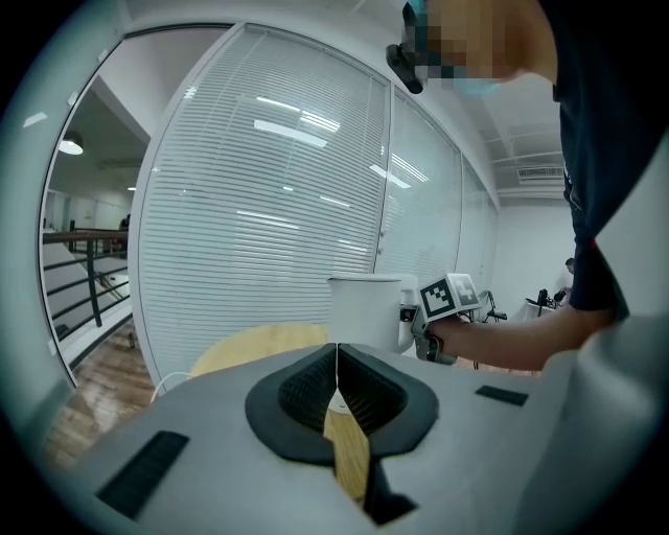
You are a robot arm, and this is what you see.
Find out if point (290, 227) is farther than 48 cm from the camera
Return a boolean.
true
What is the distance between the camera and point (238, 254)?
Its depth is about 57 cm.
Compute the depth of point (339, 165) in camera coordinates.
Close to 71 cm.
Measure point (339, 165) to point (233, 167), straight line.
I get 49 cm.
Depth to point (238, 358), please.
It's about 37 cm away.
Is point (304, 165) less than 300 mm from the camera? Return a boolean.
false
